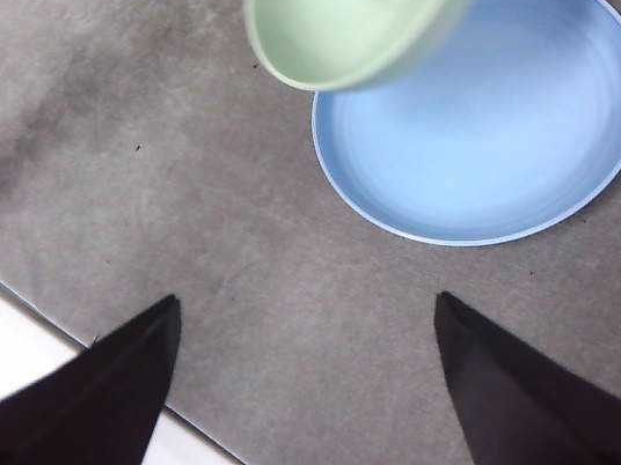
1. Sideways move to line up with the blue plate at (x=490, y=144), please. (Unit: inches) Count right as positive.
+4.6
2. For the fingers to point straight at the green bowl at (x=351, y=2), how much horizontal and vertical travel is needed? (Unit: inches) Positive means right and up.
+1.0, +2.4
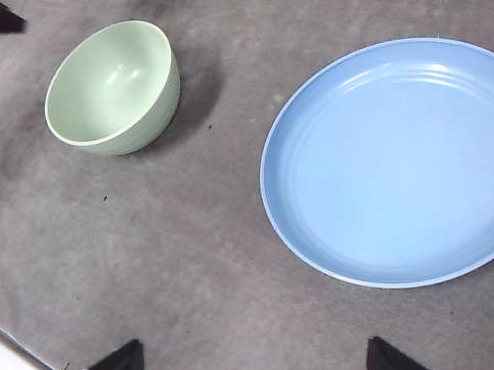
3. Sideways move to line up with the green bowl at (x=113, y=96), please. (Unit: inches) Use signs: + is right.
-5.8
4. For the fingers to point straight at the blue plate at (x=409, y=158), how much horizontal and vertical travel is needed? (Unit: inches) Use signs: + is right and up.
+4.6, +0.2
